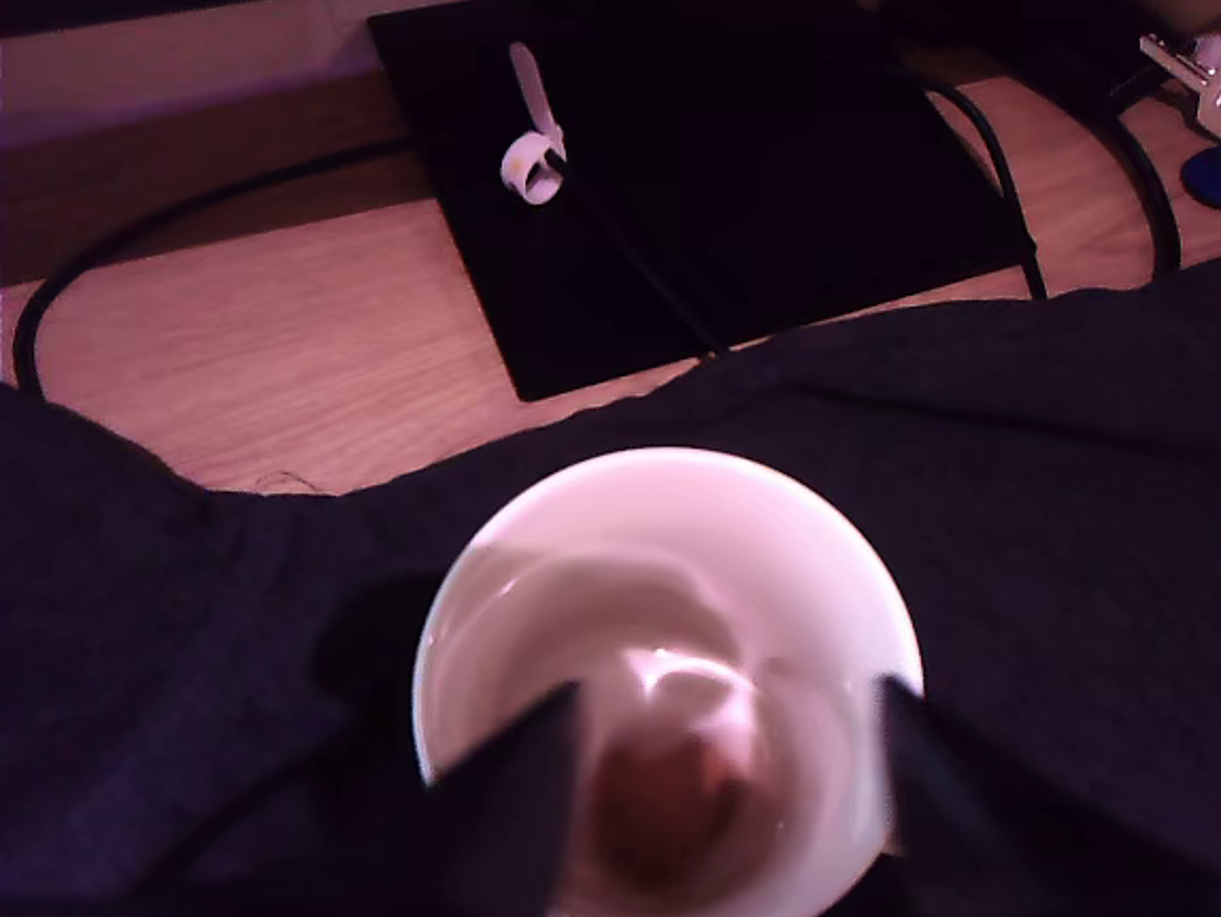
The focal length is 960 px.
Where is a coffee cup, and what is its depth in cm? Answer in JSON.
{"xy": [641, 554], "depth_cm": 18.8}
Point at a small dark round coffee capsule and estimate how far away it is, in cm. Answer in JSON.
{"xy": [662, 794], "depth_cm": 19.8}
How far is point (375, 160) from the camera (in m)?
0.322
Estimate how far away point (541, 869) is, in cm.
10.8
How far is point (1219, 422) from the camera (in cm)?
25.4
